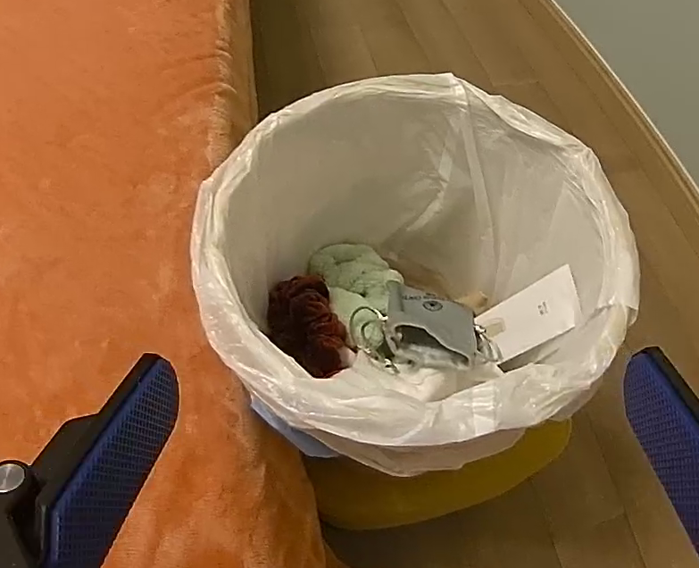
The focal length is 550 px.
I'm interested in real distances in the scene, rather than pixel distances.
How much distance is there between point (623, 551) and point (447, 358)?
54.6 cm

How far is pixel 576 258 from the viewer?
1.159 ft

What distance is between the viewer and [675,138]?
3.048 ft

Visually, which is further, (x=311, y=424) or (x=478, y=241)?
(x=478, y=241)

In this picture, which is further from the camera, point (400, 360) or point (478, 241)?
point (478, 241)

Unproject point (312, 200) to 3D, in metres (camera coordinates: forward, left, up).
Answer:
(0.415, 0.028, 0.063)

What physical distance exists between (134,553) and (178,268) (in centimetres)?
17.2

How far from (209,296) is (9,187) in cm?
22.6

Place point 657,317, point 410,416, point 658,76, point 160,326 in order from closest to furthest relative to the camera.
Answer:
point 410,416
point 160,326
point 657,317
point 658,76

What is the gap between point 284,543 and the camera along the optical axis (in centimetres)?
28.1

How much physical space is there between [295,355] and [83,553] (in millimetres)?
330

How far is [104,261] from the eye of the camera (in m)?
0.332

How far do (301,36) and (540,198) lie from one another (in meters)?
1.039

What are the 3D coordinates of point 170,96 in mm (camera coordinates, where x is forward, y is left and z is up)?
(415, 148, 147)

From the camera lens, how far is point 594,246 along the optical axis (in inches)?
13.14

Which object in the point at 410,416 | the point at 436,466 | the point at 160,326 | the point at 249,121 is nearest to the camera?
the point at 410,416

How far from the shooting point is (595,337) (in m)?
0.277

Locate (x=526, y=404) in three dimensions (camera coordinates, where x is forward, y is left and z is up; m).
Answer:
(0.244, -0.080, -0.057)

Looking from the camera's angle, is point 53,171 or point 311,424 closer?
point 311,424

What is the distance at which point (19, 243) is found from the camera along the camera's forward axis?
337 mm

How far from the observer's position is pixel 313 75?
1155mm

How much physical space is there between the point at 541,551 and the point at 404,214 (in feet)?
1.748

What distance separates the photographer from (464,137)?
38.8 cm
